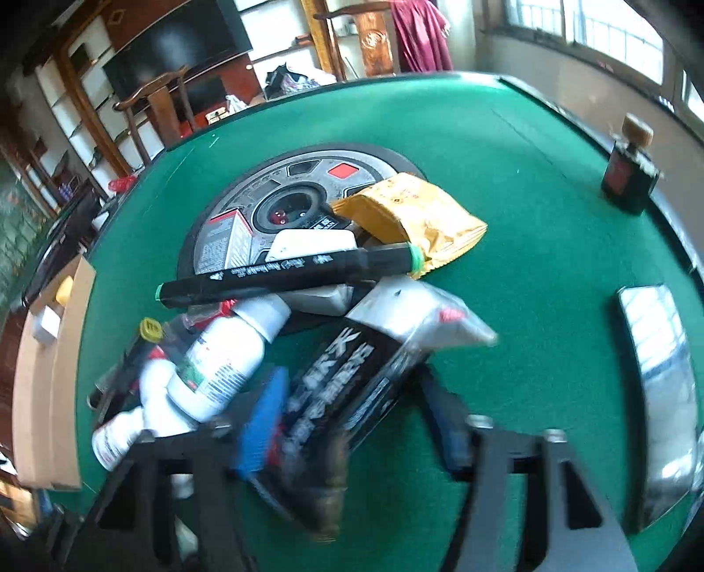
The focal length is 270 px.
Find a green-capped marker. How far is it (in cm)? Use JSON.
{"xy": [290, 273], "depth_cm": 12.7}
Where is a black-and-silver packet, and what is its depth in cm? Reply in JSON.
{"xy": [352, 386], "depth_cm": 9.9}
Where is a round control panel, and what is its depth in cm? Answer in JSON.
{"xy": [308, 198], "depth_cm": 22.1}
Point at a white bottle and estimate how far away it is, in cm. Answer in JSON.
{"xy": [220, 364], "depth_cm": 11.8}
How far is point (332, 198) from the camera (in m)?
0.213
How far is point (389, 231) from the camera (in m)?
0.152
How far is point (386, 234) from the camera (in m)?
0.155
